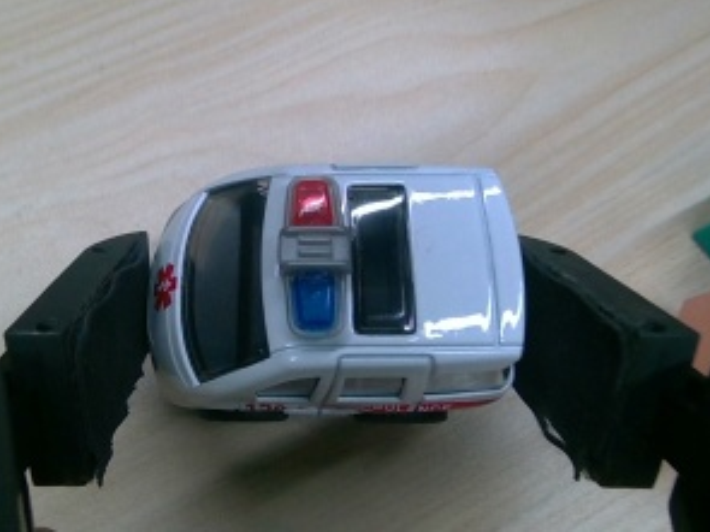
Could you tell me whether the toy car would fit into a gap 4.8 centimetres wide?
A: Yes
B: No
A: Yes

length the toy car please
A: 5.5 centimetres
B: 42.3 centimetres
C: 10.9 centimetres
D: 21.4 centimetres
A: 5.5 centimetres

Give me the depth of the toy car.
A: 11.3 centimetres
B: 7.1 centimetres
B: 7.1 centimetres

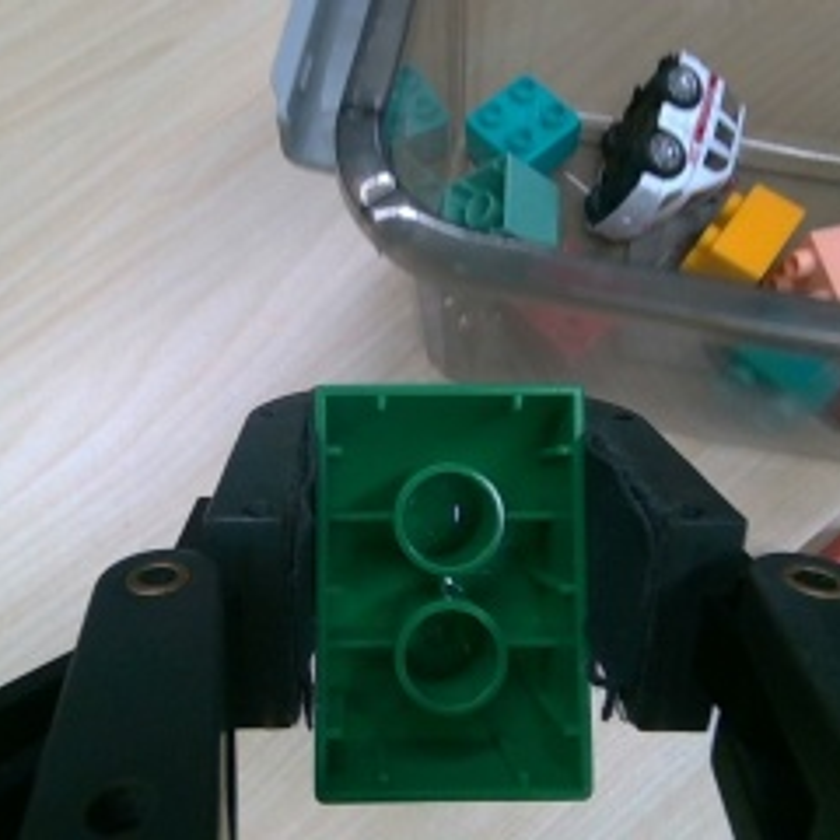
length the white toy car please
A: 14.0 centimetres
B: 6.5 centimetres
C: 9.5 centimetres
B: 6.5 centimetres

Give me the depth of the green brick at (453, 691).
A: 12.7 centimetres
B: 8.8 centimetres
B: 8.8 centimetres

